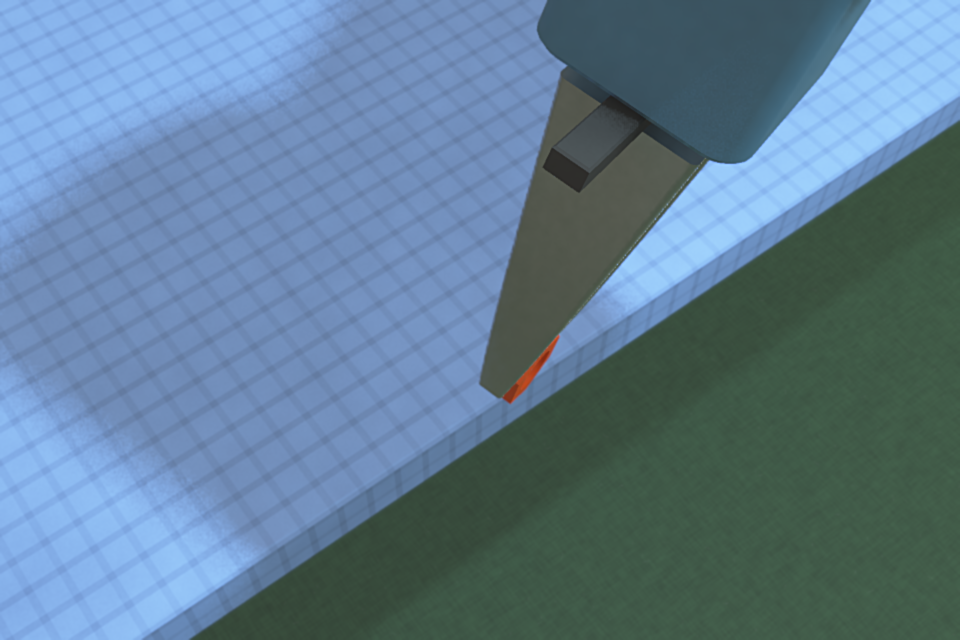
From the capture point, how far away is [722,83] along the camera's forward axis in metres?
0.21

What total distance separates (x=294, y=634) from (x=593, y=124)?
109.8 centimetres

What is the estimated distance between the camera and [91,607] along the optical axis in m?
0.44

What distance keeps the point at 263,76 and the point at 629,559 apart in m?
0.84

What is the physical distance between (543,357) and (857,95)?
0.32 meters

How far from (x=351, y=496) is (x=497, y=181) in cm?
16.5

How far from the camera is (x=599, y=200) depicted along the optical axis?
250mm

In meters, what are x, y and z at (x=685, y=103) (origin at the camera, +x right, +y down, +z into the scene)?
(0.037, -0.039, 0.218)

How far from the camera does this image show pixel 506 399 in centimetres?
31.7

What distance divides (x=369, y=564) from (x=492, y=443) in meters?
0.19

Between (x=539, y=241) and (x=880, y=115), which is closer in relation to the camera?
(x=539, y=241)

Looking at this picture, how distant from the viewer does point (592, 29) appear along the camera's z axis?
0.22m

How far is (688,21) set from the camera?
0.685 feet

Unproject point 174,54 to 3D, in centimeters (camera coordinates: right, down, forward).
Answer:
(-14.8, -12.9, 58.5)

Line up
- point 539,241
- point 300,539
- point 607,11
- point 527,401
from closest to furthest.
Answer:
point 607,11 < point 539,241 < point 300,539 < point 527,401

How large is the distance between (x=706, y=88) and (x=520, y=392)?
126 mm

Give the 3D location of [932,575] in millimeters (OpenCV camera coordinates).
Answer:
(480, 271, 1280)

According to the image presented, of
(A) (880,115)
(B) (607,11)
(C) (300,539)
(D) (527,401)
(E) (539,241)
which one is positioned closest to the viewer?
(B) (607,11)

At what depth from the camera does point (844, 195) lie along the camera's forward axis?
577mm

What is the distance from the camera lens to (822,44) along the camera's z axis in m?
0.20

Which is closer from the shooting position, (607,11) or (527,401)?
(607,11)

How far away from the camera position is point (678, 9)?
208mm
